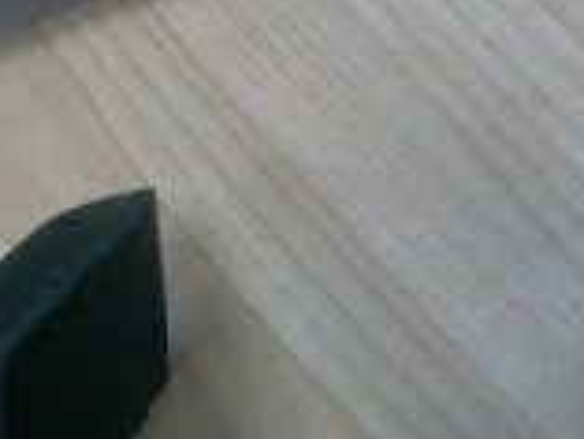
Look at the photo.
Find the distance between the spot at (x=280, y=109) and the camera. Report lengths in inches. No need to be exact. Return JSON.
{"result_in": 5}

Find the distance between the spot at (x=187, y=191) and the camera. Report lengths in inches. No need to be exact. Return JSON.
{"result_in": 5}

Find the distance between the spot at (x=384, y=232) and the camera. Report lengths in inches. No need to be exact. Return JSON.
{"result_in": 4}

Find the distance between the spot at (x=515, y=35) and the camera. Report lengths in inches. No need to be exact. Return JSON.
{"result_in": 5}

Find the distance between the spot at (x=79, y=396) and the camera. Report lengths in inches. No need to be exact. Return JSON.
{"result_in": 3}

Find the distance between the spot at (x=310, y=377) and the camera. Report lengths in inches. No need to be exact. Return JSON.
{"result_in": 4}

